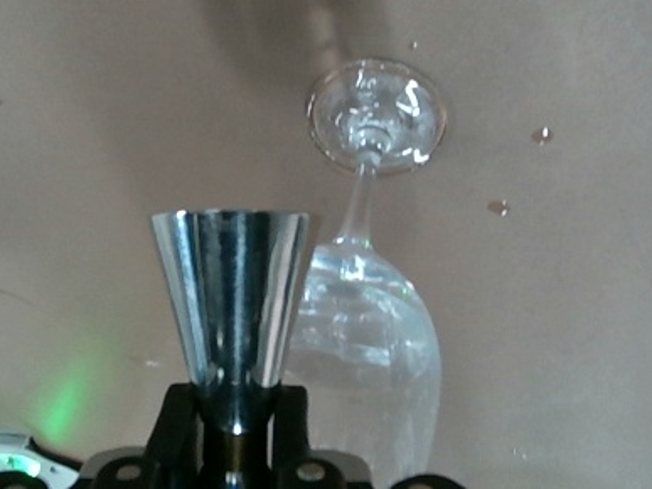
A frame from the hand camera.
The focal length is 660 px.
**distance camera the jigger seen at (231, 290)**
13.4 cm from the camera.

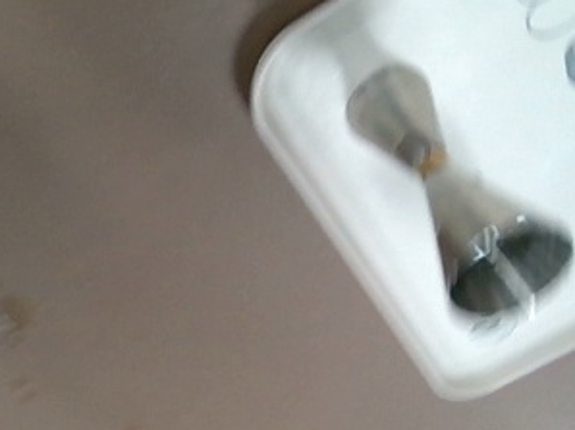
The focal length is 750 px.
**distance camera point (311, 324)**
43.0 cm from the camera.

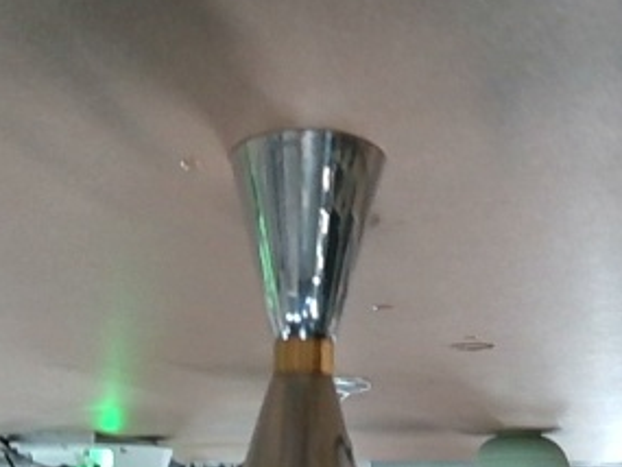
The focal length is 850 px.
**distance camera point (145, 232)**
28.7 cm from the camera.

